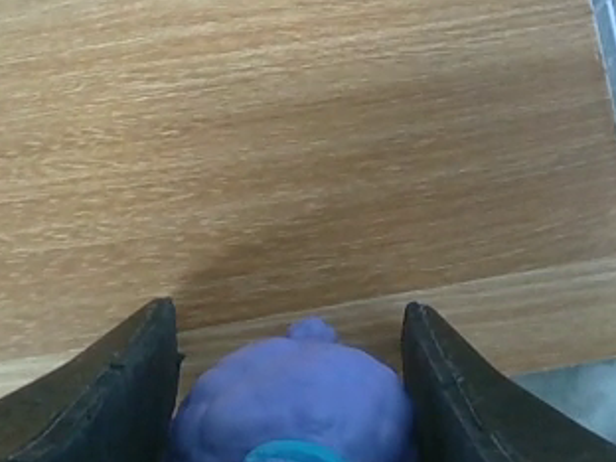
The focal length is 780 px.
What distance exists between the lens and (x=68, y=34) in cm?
15.9

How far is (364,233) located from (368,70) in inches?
1.31

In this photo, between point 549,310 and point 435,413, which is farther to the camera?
point 549,310

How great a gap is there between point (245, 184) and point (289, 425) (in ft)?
0.20

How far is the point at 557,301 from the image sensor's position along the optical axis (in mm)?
155

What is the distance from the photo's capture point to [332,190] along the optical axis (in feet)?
0.51

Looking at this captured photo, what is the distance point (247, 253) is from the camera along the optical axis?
0.16m

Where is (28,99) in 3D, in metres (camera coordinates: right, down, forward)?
(-0.057, -0.027, 0.158)

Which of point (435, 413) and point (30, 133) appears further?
point (30, 133)

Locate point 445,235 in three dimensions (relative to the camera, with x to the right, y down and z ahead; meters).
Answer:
(0.027, 0.001, 0.155)

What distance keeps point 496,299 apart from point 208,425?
0.07 meters

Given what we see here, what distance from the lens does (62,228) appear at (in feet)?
0.52

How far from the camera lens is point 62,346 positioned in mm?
156

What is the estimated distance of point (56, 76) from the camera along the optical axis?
158 millimetres

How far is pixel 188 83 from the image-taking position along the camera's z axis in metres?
0.16

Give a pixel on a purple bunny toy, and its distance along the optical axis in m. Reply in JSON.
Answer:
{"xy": [299, 431], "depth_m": 0.110}
